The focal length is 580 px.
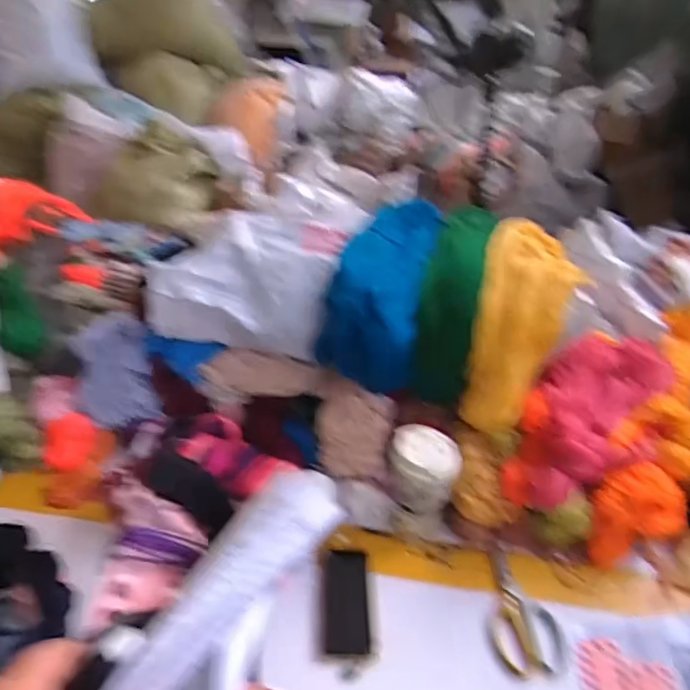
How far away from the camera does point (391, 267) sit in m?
0.944

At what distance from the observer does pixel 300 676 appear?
2.461ft

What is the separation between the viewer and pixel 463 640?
0.798 metres

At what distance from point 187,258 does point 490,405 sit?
0.568m

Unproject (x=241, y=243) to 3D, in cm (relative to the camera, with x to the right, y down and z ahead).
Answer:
(-18.0, -17.7, 101.0)

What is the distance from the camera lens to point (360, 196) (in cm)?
245.7

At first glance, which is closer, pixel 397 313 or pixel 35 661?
pixel 35 661

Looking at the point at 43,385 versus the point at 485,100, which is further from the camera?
the point at 485,100

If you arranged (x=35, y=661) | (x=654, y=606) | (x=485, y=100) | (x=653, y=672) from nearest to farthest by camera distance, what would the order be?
1. (x=35, y=661)
2. (x=653, y=672)
3. (x=654, y=606)
4. (x=485, y=100)

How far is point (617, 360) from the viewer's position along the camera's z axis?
3.213 feet

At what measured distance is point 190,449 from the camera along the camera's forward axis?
912 mm

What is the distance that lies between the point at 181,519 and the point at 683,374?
1001 millimetres

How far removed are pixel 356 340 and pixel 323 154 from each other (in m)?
1.984

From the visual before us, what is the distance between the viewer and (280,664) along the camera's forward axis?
75.3cm

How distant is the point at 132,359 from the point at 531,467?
0.698 metres

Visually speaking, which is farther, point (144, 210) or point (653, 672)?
point (144, 210)

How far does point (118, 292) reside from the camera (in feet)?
3.927

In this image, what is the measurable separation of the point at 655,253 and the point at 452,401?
0.666 m

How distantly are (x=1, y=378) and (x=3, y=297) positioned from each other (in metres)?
0.181

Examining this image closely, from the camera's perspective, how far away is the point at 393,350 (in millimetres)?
885

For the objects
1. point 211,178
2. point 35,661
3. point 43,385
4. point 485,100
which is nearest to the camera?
point 35,661

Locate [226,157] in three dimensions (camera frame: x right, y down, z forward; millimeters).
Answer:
(-526, -832, 2588)

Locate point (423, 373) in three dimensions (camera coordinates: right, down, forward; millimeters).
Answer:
(129, 47, 956)
